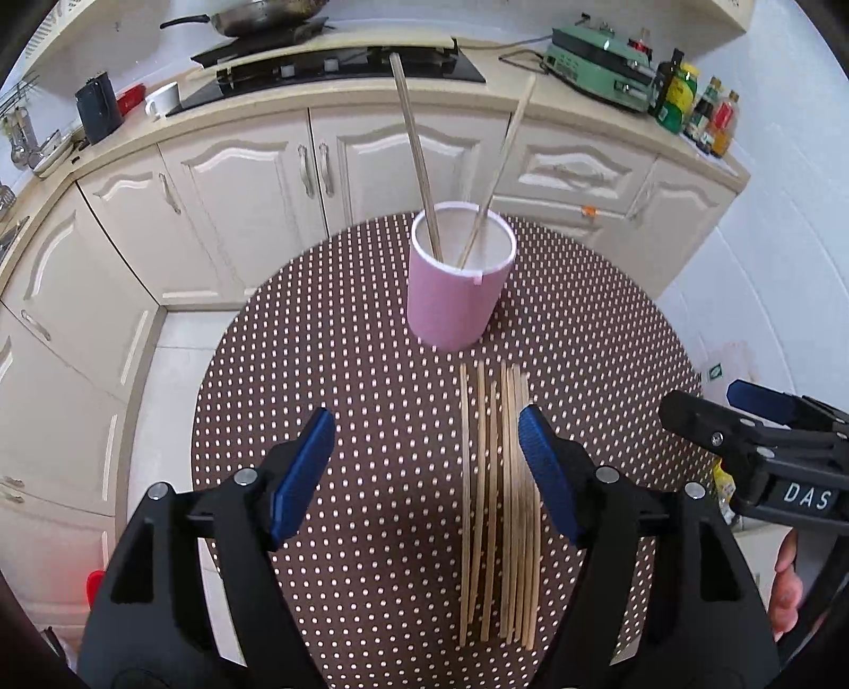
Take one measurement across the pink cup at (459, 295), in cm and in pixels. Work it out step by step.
Real size ≈ 13.2 cm
Opposite edges: (455, 350), (466, 202)
Apparent size = √((466 - 455)² + (350 - 202)²) = 148 px
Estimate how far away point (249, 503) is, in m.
0.065
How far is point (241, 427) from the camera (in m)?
0.250
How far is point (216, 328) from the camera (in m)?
1.060
